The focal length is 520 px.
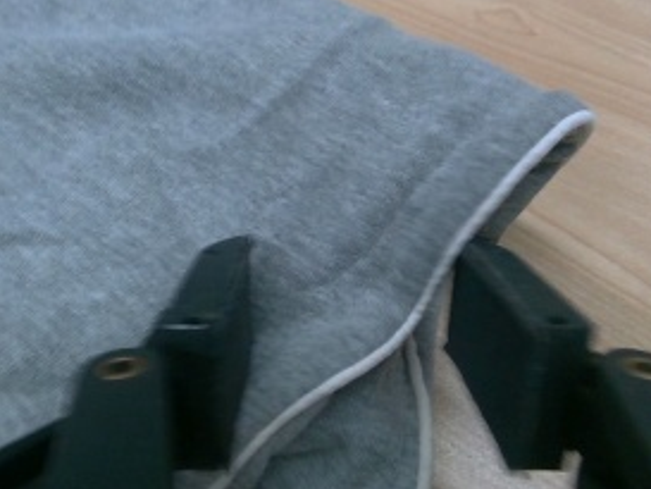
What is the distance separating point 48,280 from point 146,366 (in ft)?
0.185

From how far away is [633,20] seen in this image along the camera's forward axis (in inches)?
7.25

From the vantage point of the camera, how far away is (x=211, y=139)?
0.412ft

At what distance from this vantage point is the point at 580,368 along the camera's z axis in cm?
7.1

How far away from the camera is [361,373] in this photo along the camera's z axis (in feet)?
0.301

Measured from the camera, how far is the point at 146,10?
0.497ft

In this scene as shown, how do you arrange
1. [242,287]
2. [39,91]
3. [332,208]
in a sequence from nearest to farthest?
[242,287] → [332,208] → [39,91]

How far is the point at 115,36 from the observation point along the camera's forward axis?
0.459 feet

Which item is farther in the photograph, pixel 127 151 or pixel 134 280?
pixel 127 151

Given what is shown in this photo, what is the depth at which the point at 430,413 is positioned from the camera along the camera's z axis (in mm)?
101

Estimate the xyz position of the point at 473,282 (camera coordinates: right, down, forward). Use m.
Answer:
(0.025, 0.006, 0.088)

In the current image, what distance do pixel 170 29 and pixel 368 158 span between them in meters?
0.072

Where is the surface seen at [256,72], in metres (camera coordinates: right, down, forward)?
(-0.017, -0.043, 0.128)

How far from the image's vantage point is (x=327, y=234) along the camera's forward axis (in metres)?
0.106

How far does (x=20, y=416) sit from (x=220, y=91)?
0.276 ft

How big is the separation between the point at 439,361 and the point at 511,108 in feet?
0.178

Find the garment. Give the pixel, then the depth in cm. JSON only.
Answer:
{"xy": [103, 115], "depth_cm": 13.4}

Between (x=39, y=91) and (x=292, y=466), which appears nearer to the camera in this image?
(x=292, y=466)
